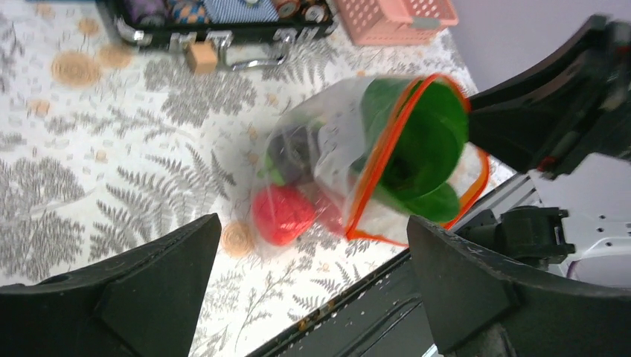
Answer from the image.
is the bag near (350, 172) nearer to camera compared to the spot at pixel (283, 224)
Yes or no? -> yes
I'm trying to figure out if the red fruit near (283, 214) or the spot at pixel (444, 88) is closer to the camera. Which? -> the spot at pixel (444, 88)
Now find how far the bag near (350, 172) is from the spot at pixel (572, 62). Roughly is fine. Spell it out. -> seven inches
Check which of the purple ball near (295, 152) and the spot at pixel (519, 38) is farther from the camera. -> the spot at pixel (519, 38)
Guess how far the spot at pixel (251, 251) is from the lens. Roughly is fine. Spell it out. -> fourteen inches
Does the camera see the spot at pixel (487, 257) at a greater distance than the spot at pixel (572, 62)? Yes or no? -> no
Quick one: depth of the spot at pixel (313, 166)? Roughly is fine. Spell it out. -> eleven inches
